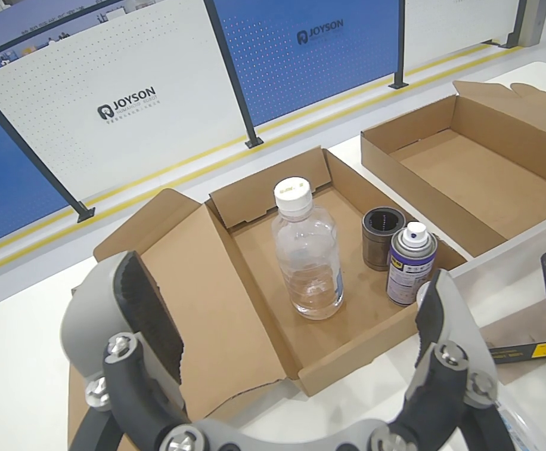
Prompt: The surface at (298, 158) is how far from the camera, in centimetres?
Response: approx. 48.5 centimetres

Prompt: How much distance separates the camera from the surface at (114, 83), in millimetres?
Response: approx. 1986 millimetres

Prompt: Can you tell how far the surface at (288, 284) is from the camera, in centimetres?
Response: approx. 30.7 centimetres

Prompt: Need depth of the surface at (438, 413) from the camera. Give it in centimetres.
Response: approx. 6.2 centimetres

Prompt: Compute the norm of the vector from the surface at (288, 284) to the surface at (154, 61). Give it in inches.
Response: approx. 86.7 inches

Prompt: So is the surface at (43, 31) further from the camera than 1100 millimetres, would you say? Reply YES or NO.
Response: YES

